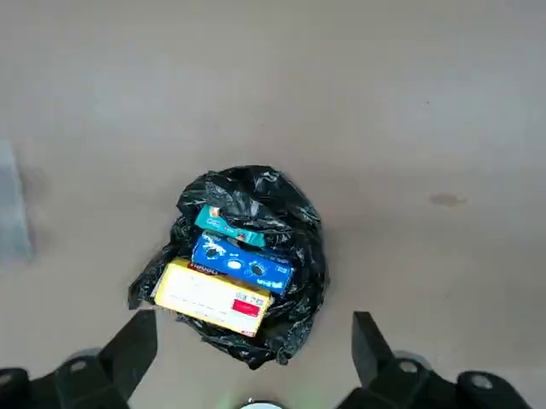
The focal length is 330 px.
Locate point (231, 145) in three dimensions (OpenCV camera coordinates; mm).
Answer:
(-75, -108, 608)

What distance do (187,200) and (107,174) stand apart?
17.9 centimetres

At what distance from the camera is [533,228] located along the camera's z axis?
657 millimetres

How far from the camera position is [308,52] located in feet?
1.91

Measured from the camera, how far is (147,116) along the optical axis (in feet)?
1.95

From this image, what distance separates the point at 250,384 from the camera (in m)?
0.71

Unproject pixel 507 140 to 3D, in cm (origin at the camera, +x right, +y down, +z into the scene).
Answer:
(44.1, -12.0, 62.2)

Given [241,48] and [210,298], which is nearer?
[241,48]

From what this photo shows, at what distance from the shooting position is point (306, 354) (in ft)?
2.29

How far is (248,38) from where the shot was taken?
575 mm

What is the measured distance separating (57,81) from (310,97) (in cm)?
44.6

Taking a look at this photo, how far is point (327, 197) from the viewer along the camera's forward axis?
631 millimetres

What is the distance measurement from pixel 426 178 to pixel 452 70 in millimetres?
197

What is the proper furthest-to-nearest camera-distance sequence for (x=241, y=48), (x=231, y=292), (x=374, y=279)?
(x=374, y=279) → (x=231, y=292) → (x=241, y=48)

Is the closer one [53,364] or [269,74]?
[269,74]

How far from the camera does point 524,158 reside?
2.065 feet

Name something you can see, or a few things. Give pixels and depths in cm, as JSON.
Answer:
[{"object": "yellow-orange packet", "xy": [213, 297], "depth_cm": 62.7}, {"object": "blue packet", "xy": [243, 263], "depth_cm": 58.9}, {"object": "black bag", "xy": [300, 276], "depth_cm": 63.5}, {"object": "small teal-green packet", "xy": [225, 227], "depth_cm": 56.1}]

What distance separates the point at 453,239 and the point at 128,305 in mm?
664
